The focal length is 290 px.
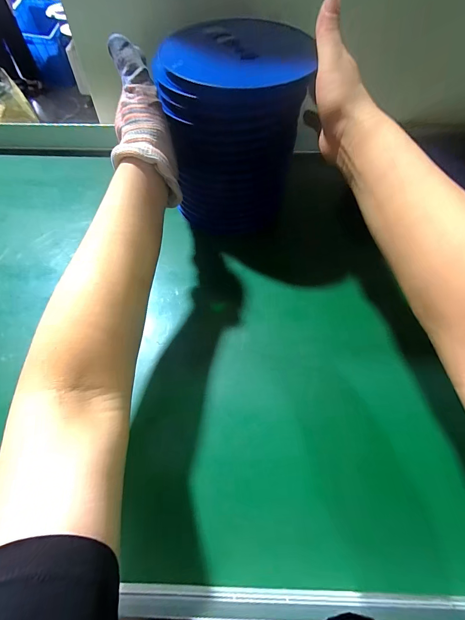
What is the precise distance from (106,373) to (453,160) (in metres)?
0.82

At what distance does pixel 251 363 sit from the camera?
333 millimetres

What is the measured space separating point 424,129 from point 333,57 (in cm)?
58.4

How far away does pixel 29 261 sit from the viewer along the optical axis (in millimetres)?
416

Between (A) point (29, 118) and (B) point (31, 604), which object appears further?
(A) point (29, 118)

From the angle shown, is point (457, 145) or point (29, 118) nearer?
point (457, 145)

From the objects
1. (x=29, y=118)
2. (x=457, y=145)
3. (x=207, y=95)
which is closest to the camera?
(x=207, y=95)

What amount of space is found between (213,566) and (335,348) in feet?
0.78

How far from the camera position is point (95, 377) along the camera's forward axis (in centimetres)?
20.7

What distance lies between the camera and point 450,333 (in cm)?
20.4

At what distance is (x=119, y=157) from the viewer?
26.9 cm

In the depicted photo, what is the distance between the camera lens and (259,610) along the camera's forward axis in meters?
0.23

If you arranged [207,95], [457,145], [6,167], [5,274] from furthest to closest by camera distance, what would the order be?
[457,145], [6,167], [5,274], [207,95]

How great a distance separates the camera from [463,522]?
0.26m

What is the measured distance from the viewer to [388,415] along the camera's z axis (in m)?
0.30

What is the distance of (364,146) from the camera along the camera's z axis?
24.5cm

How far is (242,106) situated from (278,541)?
0.45 m

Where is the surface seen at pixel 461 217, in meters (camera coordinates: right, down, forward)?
(0.156, -0.063, 0.198)

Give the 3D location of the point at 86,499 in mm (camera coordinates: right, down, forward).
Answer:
(-79, 102, 157)

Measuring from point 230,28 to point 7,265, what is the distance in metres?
0.42

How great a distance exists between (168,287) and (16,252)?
231 mm

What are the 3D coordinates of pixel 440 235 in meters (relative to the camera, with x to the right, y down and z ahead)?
(0.144, -0.052, 0.202)

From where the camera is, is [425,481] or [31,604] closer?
[31,604]
